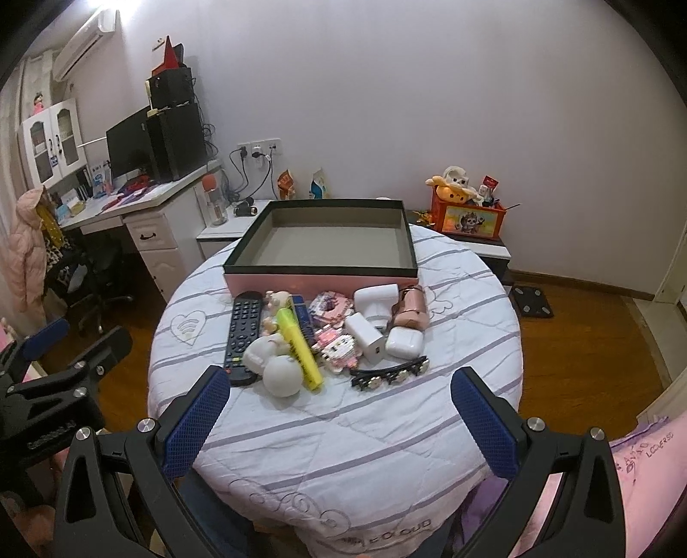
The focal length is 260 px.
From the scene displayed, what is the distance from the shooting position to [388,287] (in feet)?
1.072

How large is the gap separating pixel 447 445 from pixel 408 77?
4.345 feet

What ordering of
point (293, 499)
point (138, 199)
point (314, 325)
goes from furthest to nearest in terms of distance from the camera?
point (138, 199) > point (314, 325) > point (293, 499)

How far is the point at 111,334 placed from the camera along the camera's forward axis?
11.2cm

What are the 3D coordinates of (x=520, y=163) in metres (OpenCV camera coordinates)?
(0.939, -0.675, 1.008)

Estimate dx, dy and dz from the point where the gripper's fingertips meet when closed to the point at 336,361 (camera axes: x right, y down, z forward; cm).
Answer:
(-0.4, 3.8, 15.8)

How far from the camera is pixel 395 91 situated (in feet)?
3.055

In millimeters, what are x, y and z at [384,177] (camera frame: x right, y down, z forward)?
(229, -587, 1233)

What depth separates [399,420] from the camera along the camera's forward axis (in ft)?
0.804

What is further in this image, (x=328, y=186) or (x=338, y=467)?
(x=328, y=186)

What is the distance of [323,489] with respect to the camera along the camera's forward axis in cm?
19.6

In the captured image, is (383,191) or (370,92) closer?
(370,92)

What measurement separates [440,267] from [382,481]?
0.340 metres

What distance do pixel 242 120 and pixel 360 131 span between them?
0.622 metres

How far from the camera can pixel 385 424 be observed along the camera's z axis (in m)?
0.243

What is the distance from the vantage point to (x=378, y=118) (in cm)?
103.4

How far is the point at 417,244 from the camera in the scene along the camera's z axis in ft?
1.576

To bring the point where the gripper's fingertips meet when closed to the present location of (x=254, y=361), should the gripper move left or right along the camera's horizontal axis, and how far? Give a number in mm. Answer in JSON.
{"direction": "left", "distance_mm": 91}

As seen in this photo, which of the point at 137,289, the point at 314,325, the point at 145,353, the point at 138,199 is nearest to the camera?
the point at 314,325

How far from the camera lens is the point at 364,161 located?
119.2 cm

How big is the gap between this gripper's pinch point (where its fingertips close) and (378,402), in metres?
0.160

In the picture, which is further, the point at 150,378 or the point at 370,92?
the point at 370,92

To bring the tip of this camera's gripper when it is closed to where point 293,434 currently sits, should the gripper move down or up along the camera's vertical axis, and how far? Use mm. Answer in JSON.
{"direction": "down", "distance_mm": 106}

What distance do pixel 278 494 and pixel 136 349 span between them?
1.517m

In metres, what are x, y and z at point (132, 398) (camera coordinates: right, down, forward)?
(-1.053, 0.534, 0.973)

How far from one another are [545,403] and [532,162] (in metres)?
1.195

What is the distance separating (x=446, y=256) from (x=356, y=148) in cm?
95.9
